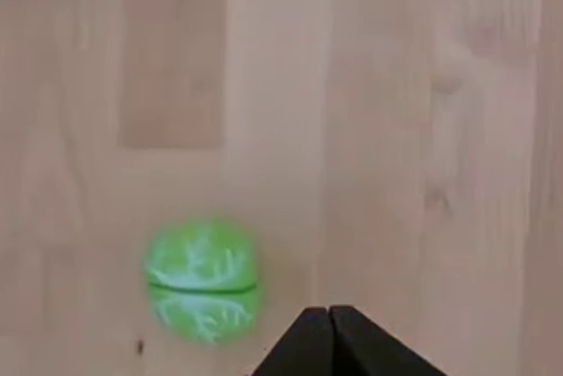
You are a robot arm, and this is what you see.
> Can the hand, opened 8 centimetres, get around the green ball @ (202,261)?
yep
